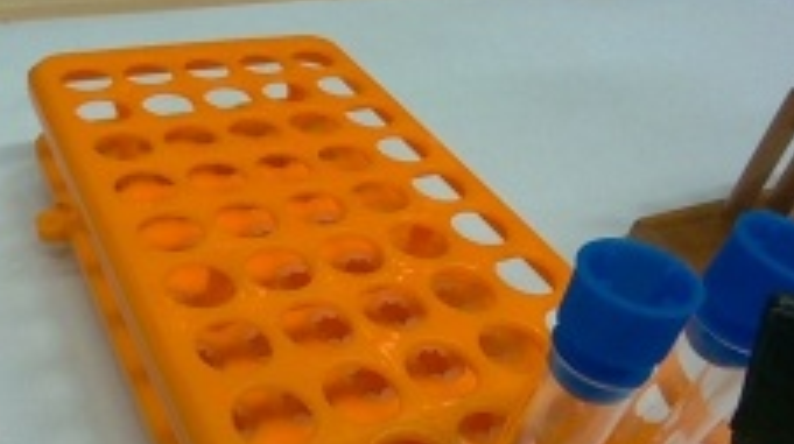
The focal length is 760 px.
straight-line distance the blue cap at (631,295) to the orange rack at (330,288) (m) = 0.104
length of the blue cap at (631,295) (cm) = 2.2
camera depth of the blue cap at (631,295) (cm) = 10.3
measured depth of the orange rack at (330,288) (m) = 0.200
